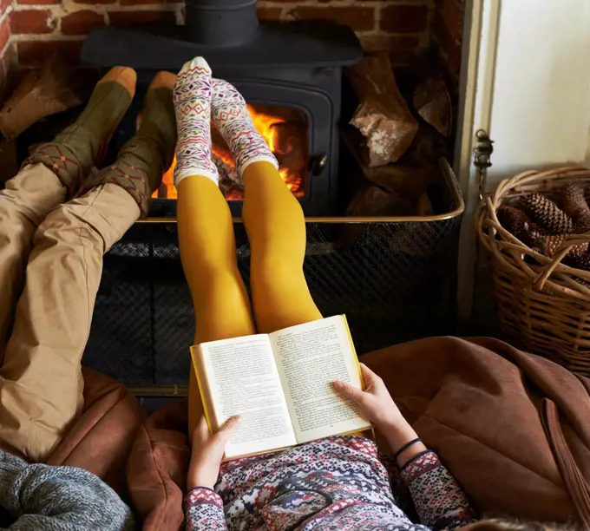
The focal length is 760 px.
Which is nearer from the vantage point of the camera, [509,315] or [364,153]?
[509,315]

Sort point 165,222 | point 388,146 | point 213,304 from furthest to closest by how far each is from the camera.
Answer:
point 388,146 > point 165,222 > point 213,304

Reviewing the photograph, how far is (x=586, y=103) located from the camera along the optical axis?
180 cm

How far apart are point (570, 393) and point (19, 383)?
38.6 inches

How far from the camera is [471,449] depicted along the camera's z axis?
4.33 ft

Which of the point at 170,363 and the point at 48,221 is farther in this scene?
the point at 170,363

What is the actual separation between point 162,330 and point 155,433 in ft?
1.88

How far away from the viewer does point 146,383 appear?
1906 mm

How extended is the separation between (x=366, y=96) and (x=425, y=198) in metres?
0.32

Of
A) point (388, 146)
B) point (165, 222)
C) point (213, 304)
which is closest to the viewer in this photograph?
point (213, 304)

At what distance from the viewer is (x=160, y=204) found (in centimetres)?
197

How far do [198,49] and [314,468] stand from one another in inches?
45.7

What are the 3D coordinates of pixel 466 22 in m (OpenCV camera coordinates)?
(0.42, -0.59, 1.84)

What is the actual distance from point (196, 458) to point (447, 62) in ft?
4.36

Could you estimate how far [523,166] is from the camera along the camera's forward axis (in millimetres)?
1865

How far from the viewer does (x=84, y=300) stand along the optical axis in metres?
1.41

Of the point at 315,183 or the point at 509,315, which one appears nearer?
the point at 509,315

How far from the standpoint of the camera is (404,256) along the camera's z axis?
1.80 meters

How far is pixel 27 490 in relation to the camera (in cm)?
112

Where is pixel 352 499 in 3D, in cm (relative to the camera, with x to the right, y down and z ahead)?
(9, 35, 113)

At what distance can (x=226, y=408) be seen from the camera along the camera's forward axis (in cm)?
129

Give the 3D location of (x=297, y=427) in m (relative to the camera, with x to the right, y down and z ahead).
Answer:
(0.00, 0.28, 1.31)

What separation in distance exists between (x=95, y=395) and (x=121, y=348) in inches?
18.9
